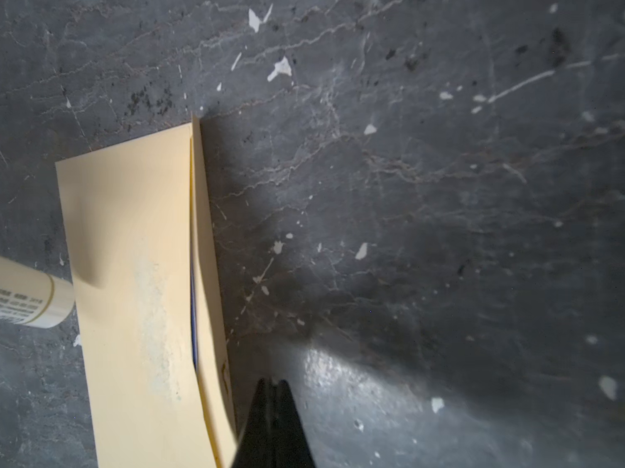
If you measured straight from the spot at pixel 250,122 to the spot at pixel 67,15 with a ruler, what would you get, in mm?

139 mm.

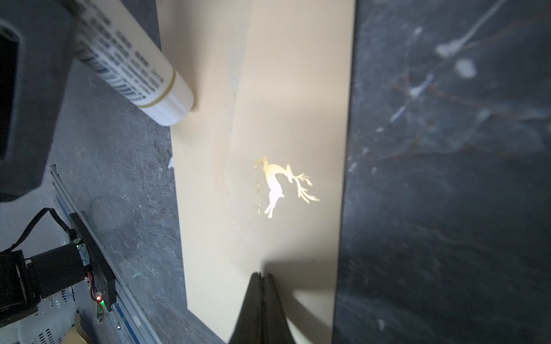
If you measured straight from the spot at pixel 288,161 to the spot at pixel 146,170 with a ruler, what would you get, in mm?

135 mm.

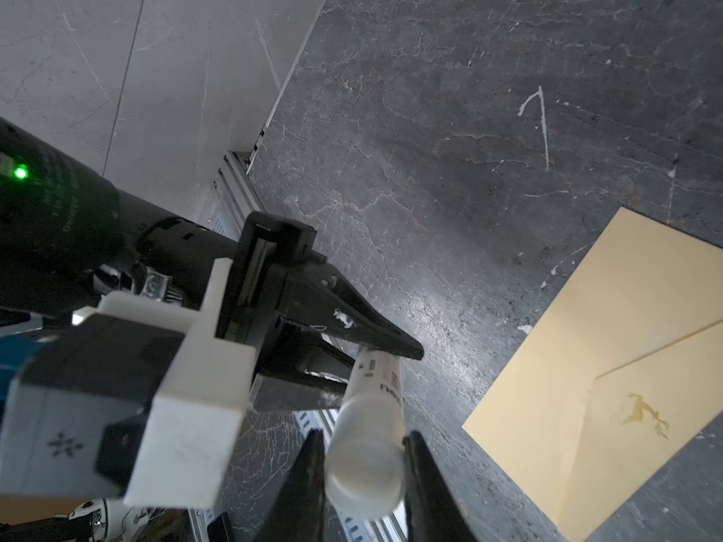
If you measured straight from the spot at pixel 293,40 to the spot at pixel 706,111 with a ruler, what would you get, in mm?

556 mm.

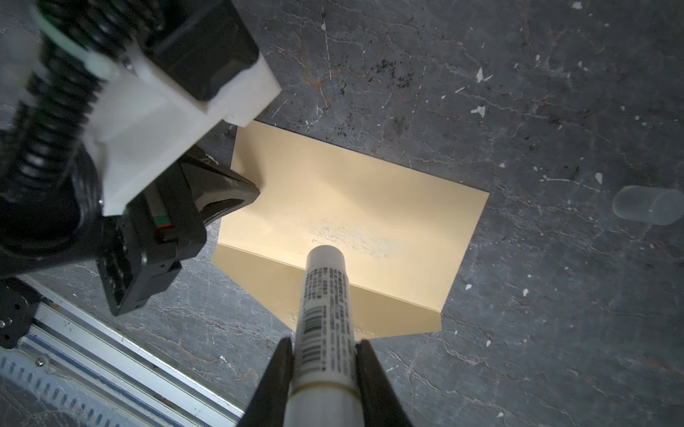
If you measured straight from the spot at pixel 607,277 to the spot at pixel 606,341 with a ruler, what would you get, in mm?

60 mm.

